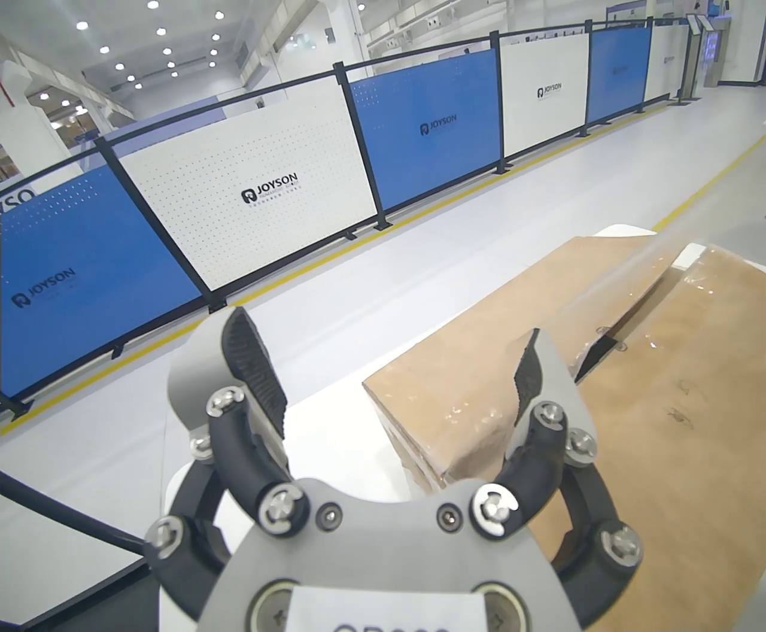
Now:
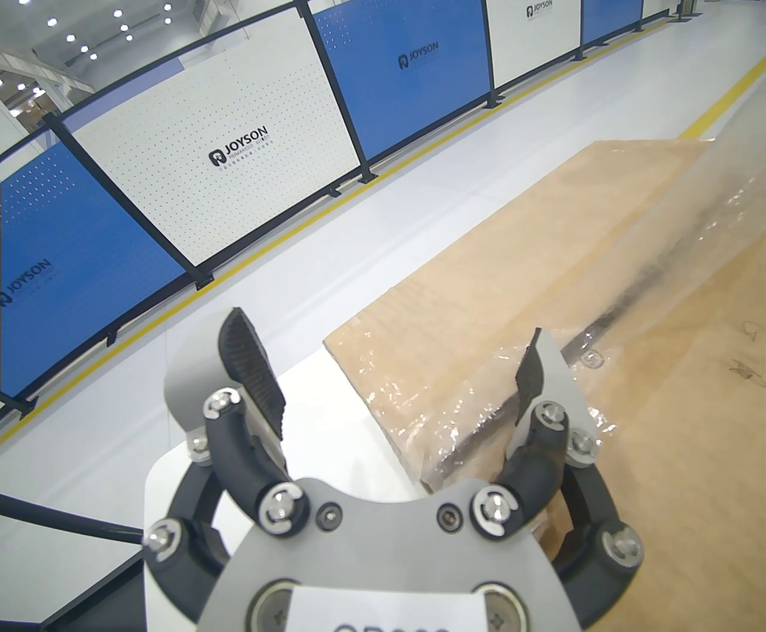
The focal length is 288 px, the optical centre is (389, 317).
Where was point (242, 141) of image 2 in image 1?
[273, 184]
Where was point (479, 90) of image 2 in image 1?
[489, 158]
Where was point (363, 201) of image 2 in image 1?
[377, 246]
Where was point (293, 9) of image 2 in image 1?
[332, 77]
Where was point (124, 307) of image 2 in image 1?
[136, 323]
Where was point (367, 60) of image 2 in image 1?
[392, 126]
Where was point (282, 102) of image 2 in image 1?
[314, 154]
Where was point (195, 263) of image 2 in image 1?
[212, 288]
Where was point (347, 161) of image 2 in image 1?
[366, 209]
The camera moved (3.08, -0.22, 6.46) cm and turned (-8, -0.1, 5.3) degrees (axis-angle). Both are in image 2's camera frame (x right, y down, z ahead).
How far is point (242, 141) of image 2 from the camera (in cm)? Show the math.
Same point in image 1: (273, 184)
Lens distortion: small
With the camera's turn undone = (273, 184) rotated by (8, 0.1, -5.3) degrees = (250, 144)
Parallax in x = 250 - 242 = 8 px, too small to triangulate
Depth ≈ 176.7 cm
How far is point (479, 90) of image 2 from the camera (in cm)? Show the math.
Same point in image 1: (489, 158)
Lens distortion: too large to triangulate
Depth ≈ 246.0 cm
